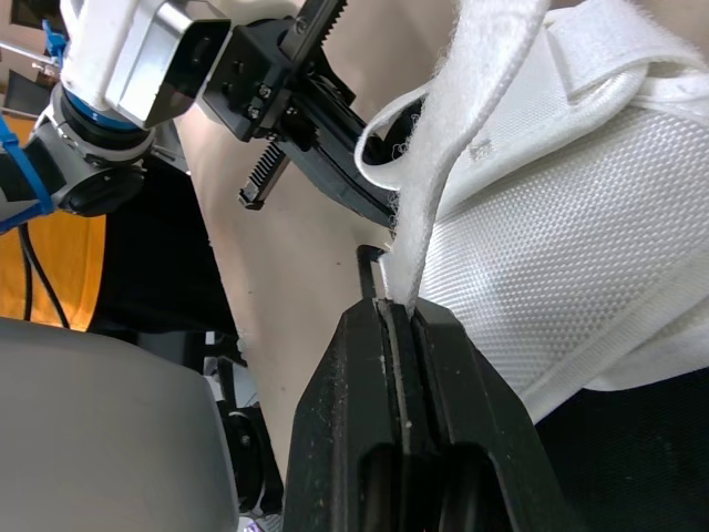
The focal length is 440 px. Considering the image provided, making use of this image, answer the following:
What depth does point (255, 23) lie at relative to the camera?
176 mm

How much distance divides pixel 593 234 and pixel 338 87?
0.463 feet

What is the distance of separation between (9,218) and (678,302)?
1.228 ft

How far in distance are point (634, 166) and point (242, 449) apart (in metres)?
0.331

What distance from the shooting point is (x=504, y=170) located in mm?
118

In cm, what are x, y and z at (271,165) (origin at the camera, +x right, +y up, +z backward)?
(-4.3, 5.1, -21.4)

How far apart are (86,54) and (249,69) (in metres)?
0.058

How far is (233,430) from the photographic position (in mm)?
348

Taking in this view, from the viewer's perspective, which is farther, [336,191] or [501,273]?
[336,191]

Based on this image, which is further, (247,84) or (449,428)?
(247,84)

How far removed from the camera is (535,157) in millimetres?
114

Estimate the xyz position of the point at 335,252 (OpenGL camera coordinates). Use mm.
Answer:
(-13, 9, -237)

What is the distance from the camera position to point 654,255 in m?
0.094

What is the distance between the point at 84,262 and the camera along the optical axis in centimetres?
63.9

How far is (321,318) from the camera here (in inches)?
9.34

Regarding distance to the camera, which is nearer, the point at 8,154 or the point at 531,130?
the point at 531,130

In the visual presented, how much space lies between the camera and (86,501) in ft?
0.726

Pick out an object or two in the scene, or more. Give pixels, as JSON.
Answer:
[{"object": "fuzzy white strap", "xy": [472, 89]}]
